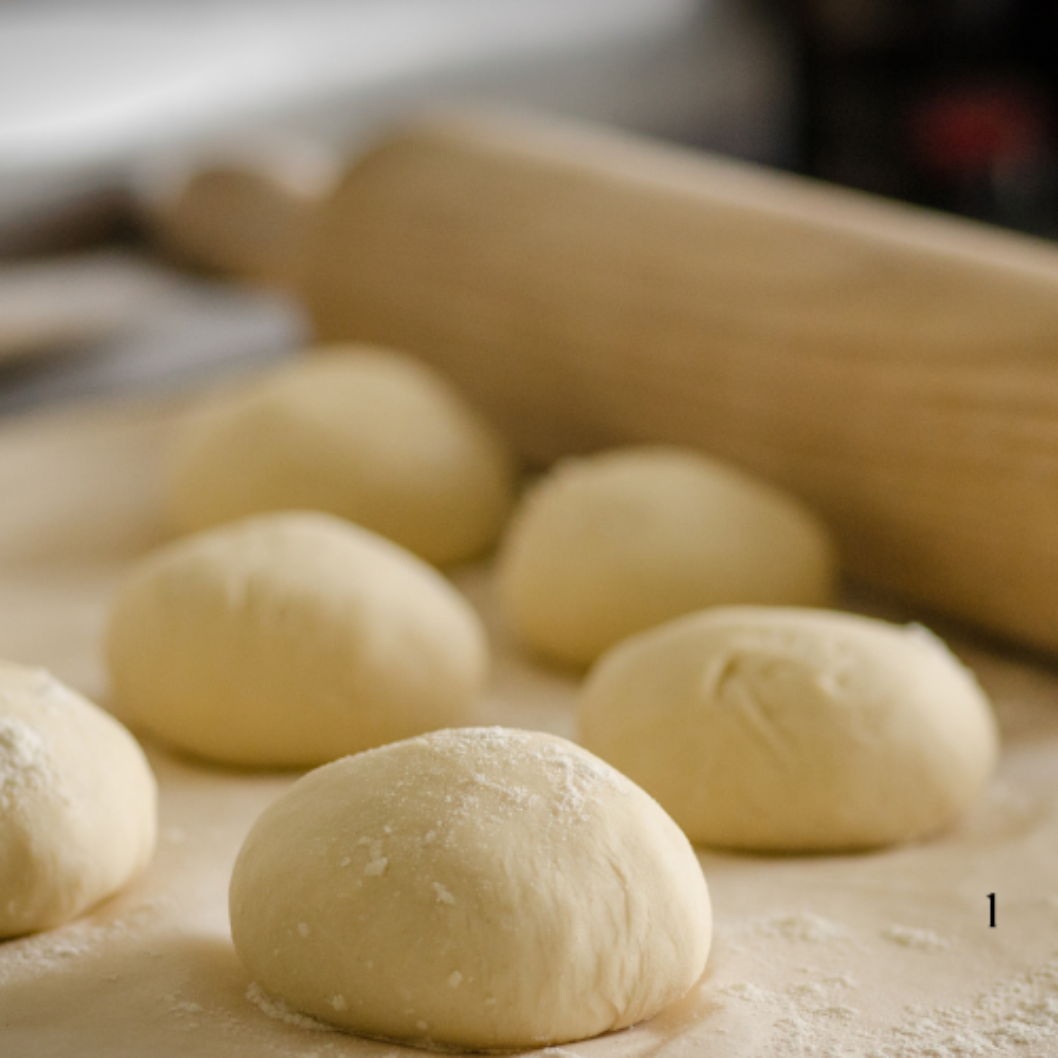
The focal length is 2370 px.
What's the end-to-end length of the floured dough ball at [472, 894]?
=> Roughly 7.3cm at its longest.
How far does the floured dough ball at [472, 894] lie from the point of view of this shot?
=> 35.8cm or so.
